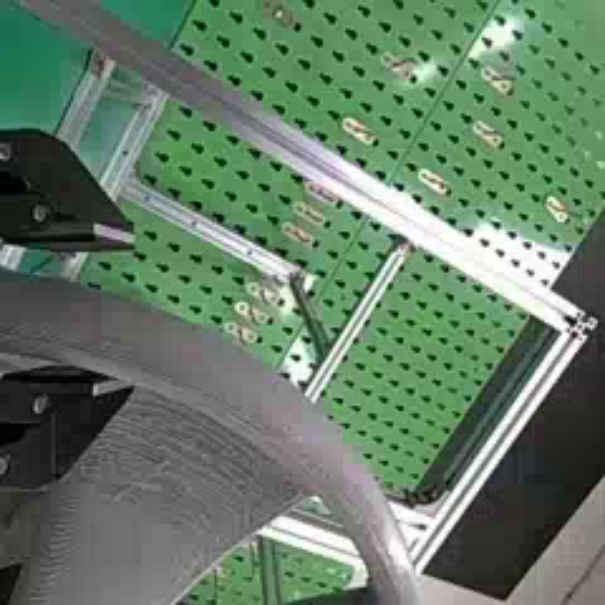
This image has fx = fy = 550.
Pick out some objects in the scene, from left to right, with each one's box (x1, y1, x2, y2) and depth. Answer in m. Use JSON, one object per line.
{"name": "aluminum profile frame", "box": [60, 88, 169, 280], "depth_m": 1.023}
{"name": "aluminum profile frame", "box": [121, 176, 313, 285], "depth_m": 1.047}
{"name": "aluminum profile frame", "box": [305, 242, 413, 403], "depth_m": 0.749}

